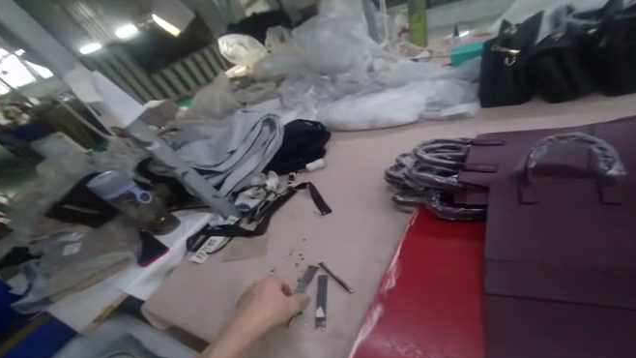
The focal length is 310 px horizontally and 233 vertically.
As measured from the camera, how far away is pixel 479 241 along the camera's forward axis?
0.436m

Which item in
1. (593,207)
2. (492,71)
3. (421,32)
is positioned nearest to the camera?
(593,207)

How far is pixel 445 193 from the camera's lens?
50.7cm

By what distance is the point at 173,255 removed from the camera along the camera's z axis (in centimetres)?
63.7

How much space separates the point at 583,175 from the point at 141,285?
78.2cm

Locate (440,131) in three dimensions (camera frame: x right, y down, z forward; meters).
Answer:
(0.294, -0.144, 0.794)

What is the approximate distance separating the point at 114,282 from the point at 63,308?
5.29 inches

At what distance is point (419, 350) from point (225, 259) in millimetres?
422

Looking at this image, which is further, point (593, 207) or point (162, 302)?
point (162, 302)

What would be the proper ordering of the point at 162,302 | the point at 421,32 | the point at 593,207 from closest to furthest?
1. the point at 593,207
2. the point at 162,302
3. the point at 421,32

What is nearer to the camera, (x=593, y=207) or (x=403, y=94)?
(x=593, y=207)

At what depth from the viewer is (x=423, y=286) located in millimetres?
394

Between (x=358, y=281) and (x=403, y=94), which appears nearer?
(x=358, y=281)

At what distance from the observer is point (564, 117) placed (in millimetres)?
674

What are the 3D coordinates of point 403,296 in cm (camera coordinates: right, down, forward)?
(11.7, 21.2, 38.7)

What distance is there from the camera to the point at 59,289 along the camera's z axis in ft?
1.873

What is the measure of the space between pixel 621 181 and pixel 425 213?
0.241m

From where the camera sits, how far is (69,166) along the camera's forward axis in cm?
100.1

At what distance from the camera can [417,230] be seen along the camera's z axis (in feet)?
1.620

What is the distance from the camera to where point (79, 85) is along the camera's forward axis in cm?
47.1

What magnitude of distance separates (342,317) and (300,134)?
64.9 cm

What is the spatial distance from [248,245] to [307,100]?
0.764 meters

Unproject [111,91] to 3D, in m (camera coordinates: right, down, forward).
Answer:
(-0.323, -0.177, 0.513)
